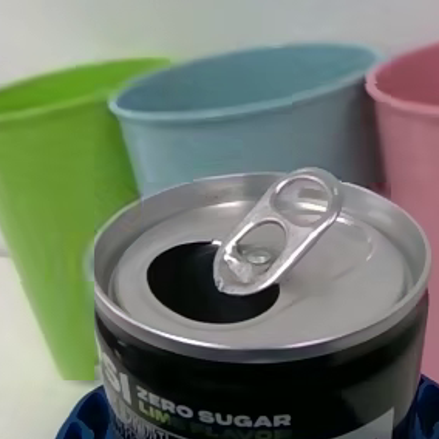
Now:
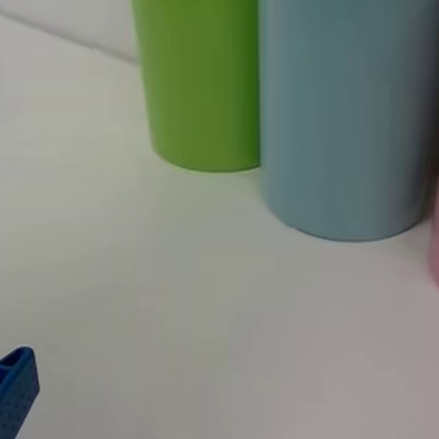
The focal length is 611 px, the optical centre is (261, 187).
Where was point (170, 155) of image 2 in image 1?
[77, 372]
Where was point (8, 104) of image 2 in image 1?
out of view
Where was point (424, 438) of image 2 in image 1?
out of view
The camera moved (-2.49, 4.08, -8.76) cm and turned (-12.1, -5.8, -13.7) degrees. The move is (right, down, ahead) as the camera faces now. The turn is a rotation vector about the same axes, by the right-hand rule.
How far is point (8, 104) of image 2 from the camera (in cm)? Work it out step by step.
Match in image 1: out of view, so can't triangulate
Depth ≈ 71.3 cm
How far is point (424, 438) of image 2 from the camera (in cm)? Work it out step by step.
Match in image 1: out of view, so can't triangulate
Depth ≈ 34.2 cm
